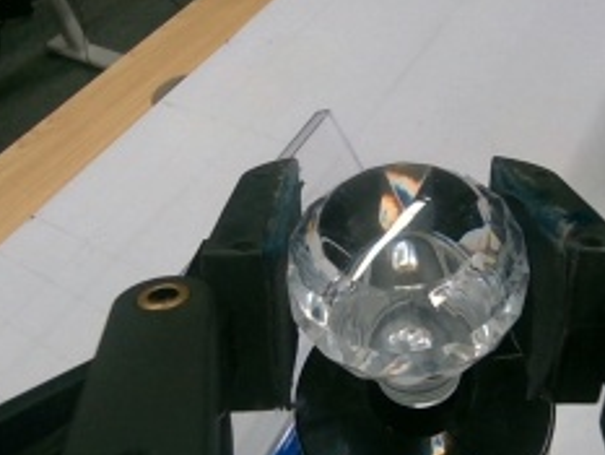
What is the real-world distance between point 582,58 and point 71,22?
1.633 meters

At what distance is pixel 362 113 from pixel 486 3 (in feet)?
0.517

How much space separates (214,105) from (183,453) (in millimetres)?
375

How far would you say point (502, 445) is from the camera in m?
0.103

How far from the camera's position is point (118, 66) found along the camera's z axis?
495mm

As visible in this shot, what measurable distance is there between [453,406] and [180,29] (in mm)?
477

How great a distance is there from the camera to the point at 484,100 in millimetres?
368

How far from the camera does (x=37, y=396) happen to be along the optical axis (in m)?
0.074

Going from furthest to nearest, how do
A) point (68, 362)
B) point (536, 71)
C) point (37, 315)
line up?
point (536, 71)
point (37, 315)
point (68, 362)

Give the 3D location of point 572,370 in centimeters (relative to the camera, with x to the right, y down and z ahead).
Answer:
(4.1, 2.2, 8.1)

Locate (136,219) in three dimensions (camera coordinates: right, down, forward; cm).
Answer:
(-9.8, -0.4, 35.2)

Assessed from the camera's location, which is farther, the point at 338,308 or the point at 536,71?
the point at 536,71

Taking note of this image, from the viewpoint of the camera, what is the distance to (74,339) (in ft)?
1.001

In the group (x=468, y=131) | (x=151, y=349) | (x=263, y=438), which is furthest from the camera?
(x=468, y=131)

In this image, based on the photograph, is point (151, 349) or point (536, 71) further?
point (536, 71)

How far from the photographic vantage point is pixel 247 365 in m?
0.085

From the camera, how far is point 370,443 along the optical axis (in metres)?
0.107

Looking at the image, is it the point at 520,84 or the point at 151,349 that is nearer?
the point at 151,349

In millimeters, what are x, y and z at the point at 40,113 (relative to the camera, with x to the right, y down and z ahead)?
(-707, -310, 1630)

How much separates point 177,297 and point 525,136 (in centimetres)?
31.1

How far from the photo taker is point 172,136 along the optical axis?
1.296 feet

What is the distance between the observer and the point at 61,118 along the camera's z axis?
1.512ft

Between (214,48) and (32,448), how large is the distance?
1.475ft
